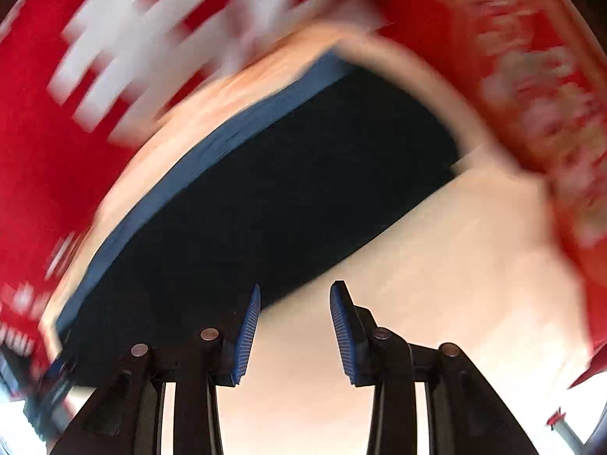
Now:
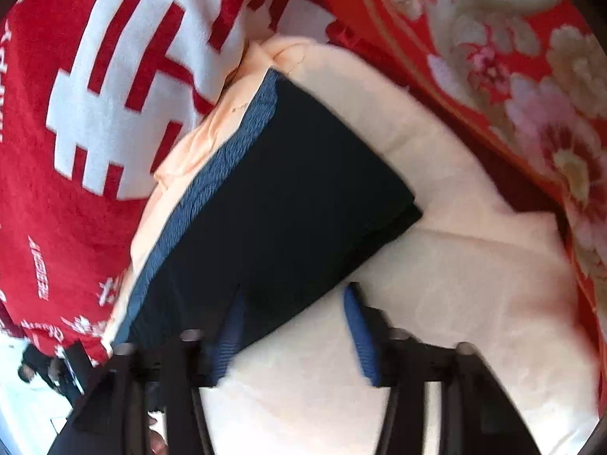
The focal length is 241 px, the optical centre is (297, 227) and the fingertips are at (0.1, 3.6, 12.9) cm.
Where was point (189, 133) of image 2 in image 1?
[221, 79]
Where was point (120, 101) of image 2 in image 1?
[165, 27]
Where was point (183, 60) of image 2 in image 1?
[253, 6]
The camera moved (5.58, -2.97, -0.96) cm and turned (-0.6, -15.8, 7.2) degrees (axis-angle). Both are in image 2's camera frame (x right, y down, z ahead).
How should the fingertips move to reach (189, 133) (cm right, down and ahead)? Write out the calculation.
In image 1: (221, 79)
Lens distortion: too large to triangulate
Depth by eye ≈ 23.5 cm
Right of the camera ≈ -11.9 cm
Down from the camera ≈ -10.5 cm
Offset = (right, down, depth) - fingertips = (-11.9, -10.5, 23.5) - (0.1, 3.6, 12.9) = (-12.0, -14.1, 10.6) cm
Between the fingers? no
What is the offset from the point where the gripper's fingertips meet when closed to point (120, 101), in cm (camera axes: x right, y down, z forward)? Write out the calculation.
In image 1: (165, 27)
Lens distortion: too large to triangulate
Depth by eye ≈ 17.0 cm
Right of the camera ≈ -17.9 cm
Down from the camera ≈ -12.8 cm
Offset = (right, down, depth) - fingertips = (-17.9, -12.8, 17.0) - (0.1, 3.6, 12.9) = (-18.0, -16.4, 4.1) cm
Between the fingers? no
